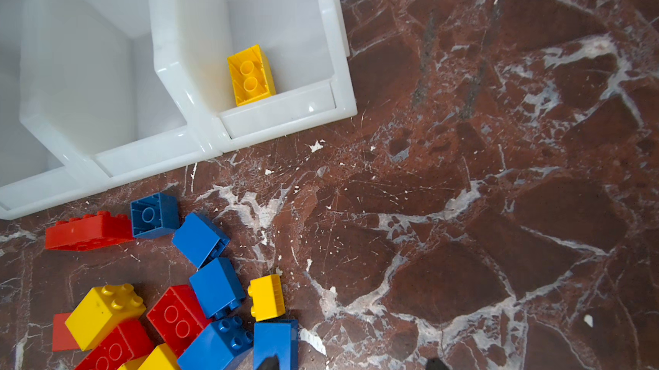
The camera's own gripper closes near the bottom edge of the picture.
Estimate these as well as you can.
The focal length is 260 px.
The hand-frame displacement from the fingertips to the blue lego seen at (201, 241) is 128 mm left, 31 mm down and 137 mm forward.
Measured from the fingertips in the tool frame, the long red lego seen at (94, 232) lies 227 mm left, 25 mm down and 145 mm forward.
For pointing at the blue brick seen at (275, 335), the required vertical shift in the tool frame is down.
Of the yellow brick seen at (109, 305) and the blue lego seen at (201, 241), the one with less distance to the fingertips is the blue lego.
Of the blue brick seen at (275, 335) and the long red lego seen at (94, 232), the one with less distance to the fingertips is the blue brick.
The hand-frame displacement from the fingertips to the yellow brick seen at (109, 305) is 204 mm left, 73 mm down and 109 mm forward.
